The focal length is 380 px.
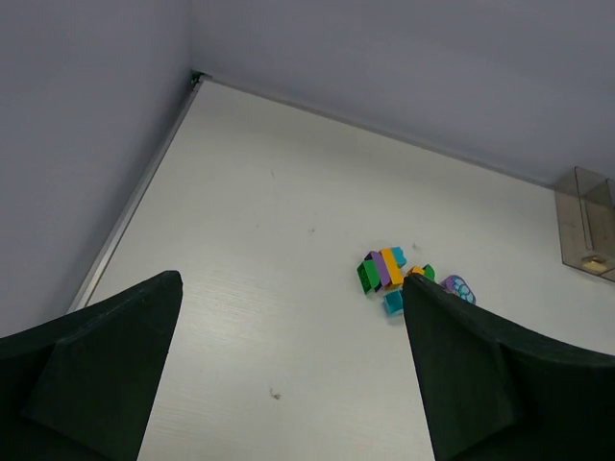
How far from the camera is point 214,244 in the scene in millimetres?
603

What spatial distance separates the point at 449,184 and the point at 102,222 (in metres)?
0.66

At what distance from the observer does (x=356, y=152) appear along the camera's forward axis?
77.0 cm

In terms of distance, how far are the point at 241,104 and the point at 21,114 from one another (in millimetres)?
455

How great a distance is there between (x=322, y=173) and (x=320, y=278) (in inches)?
8.62

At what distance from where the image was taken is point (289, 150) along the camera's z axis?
736 mm

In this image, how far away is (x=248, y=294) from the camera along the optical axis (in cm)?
57.4

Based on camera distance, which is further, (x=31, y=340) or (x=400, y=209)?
(x=400, y=209)

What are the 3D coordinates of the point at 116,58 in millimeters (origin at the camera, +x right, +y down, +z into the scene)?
(-260, -248, 516)

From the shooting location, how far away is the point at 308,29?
687 mm

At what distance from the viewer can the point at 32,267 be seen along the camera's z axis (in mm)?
457

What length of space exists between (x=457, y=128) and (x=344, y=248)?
0.39 m

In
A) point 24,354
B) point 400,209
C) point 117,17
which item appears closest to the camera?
point 24,354

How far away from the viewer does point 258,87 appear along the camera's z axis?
80.8 centimetres

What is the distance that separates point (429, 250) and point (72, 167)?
1.897ft

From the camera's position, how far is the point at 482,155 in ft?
2.78

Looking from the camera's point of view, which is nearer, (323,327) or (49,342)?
(49,342)

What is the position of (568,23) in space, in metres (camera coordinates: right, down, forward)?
(0.426, -0.343, 0.598)

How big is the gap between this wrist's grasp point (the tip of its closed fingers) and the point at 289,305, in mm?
439

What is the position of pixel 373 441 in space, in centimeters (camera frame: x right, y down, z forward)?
(9.5, 27.9, 50.8)

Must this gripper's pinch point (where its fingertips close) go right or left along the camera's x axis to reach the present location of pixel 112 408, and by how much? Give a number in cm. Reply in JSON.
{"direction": "left", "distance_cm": 4.4}

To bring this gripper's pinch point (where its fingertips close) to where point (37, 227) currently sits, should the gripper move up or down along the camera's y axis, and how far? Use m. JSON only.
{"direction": "up", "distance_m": 0.028}

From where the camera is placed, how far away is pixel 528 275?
70.6 centimetres

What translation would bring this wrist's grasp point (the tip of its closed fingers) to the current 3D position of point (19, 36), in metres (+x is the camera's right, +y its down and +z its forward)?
(-0.257, -0.202, 0.195)

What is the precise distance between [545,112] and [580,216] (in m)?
0.22

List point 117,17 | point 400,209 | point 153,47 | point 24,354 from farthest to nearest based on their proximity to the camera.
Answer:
1. point 400,209
2. point 153,47
3. point 117,17
4. point 24,354

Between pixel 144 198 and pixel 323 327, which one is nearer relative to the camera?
pixel 323 327
